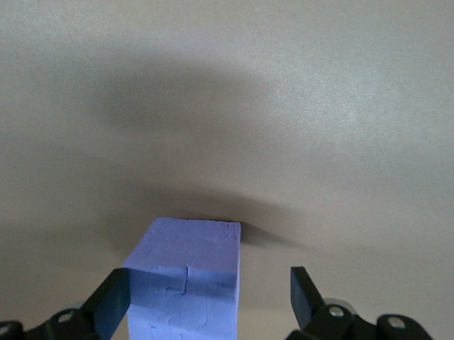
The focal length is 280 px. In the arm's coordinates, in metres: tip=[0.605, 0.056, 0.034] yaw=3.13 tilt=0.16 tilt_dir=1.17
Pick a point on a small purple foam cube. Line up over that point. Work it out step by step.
Small purple foam cube: at (185, 263)
Where the gripper would land: (210, 270)
Gap right in the picture ≈ -0.011 m
Gap up in the picture ≈ 0.014 m
Picture right, in the arm's axes = (cos(yaw), sin(yaw)) = (cos(3.13), sin(3.13)) = (-1.000, 0.012)
Picture up, in the arm's axes = (-sin(yaw), cos(yaw)) = (-0.012, -1.000)
Move = gap right × picture right + gap up × picture up = -0.011 × (-1.000, 0.012) + 0.014 × (-0.012, -1.000) = (0.011, -0.014) m
New position = tip + move = (0.605, 0.056) + (0.011, -0.014) = (0.616, 0.042) m
Distance to move = √(0.011² + (-0.014)²) = 0.018 m
Lined up to begin with (within 0.02 m)? 0.018 < 0.02, so yes
